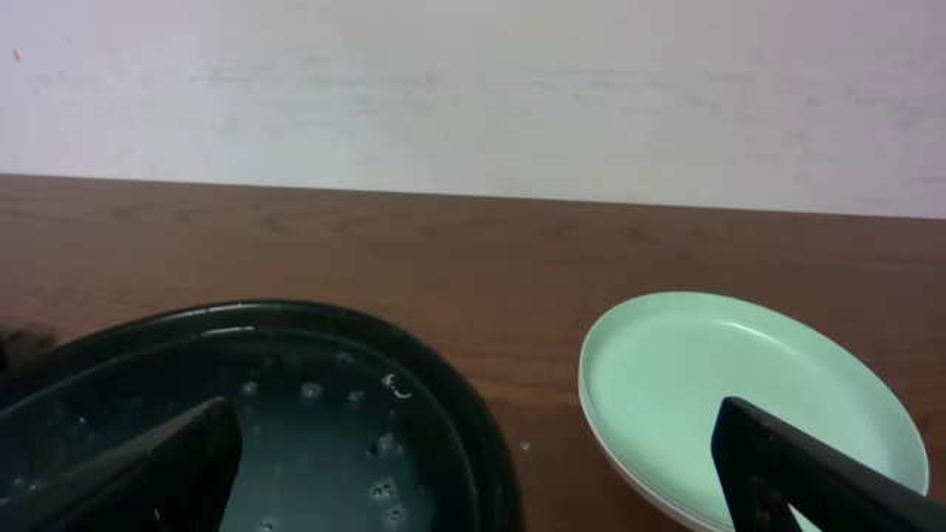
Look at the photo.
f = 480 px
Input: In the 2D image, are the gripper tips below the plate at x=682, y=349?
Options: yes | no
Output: yes
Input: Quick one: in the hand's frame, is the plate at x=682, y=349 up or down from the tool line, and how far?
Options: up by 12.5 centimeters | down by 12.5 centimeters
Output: down by 12.5 centimeters
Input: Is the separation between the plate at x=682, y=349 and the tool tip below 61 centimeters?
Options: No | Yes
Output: Yes
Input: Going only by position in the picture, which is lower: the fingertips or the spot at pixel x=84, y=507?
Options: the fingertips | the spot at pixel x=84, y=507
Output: the spot at pixel x=84, y=507
